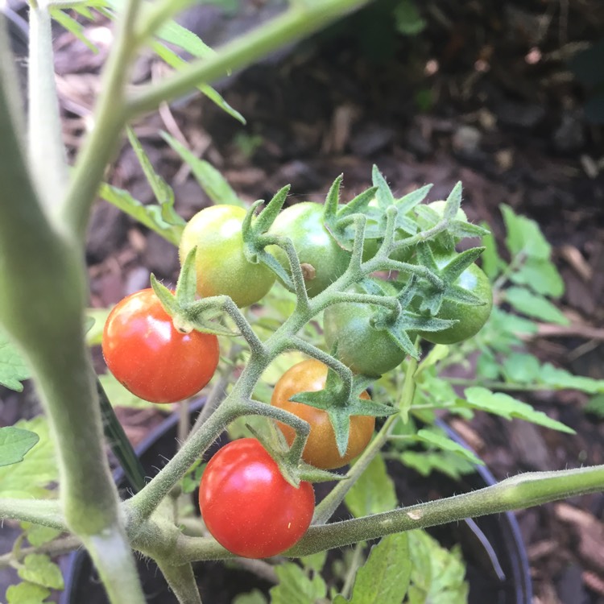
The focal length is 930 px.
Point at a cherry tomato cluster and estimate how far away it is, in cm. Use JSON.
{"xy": [193, 360], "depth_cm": 20.7}
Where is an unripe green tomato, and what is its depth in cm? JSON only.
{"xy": [224, 256], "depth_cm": 21.1}
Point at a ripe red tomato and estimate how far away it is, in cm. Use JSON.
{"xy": [156, 351], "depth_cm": 20.3}
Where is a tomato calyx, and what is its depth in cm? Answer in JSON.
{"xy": [343, 404], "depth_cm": 20.1}
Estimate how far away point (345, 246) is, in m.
0.212
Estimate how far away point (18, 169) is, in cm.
12.5
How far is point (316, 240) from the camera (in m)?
0.212
